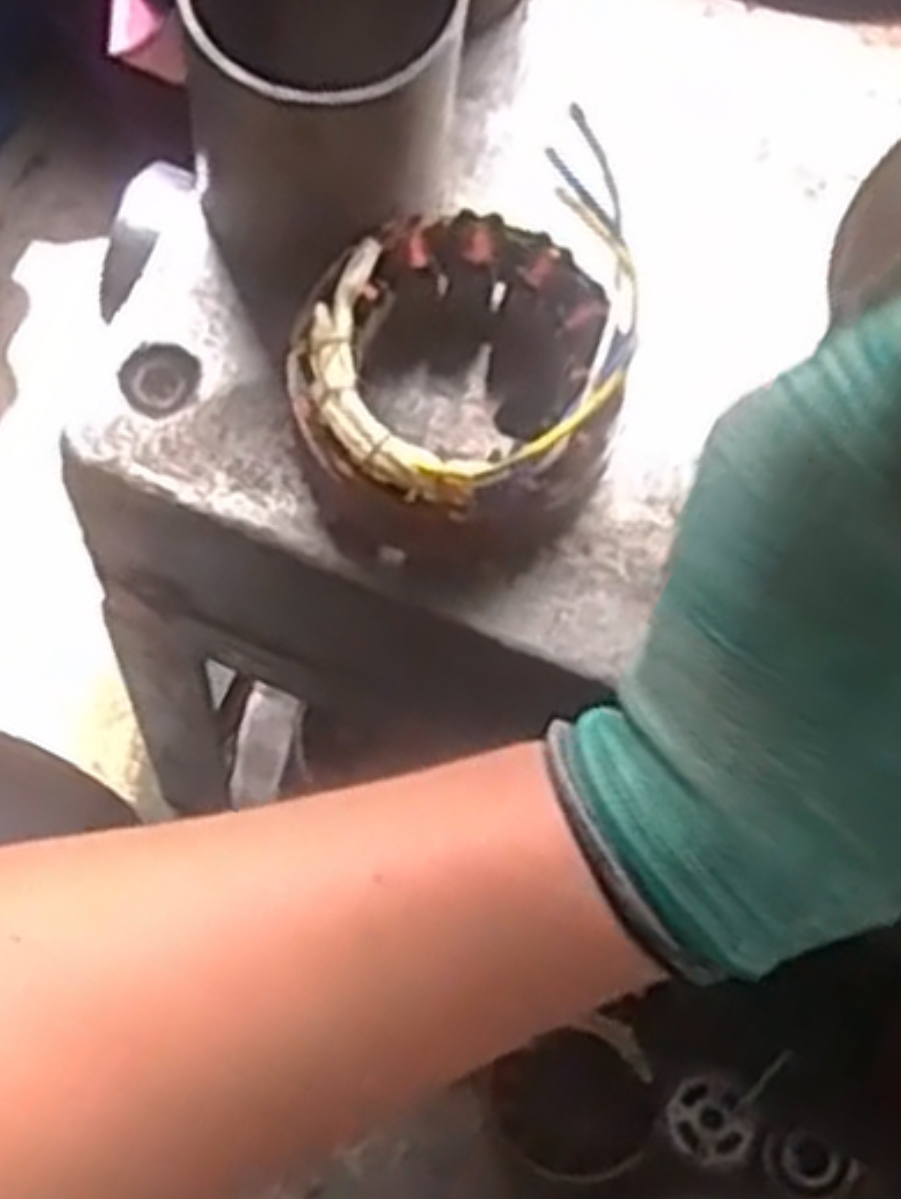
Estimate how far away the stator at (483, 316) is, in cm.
43.1
